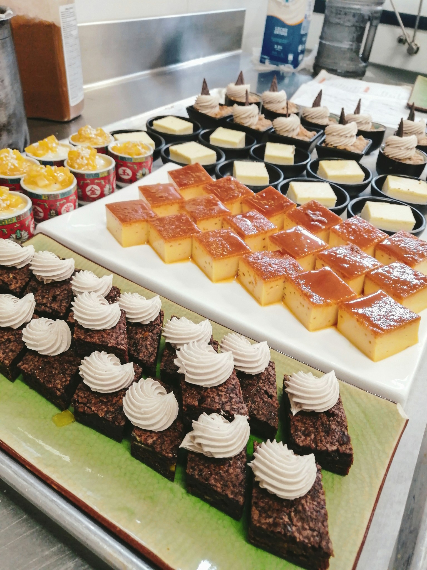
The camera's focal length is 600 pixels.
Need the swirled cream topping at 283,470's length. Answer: 1.6 in end to end.
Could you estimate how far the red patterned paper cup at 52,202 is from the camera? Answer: Depth: 21.9 in.
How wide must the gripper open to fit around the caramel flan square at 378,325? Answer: roughly 2.1 in
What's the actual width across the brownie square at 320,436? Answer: It's about 1.6 in across.
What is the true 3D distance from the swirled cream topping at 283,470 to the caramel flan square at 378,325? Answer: approx 5.7 in
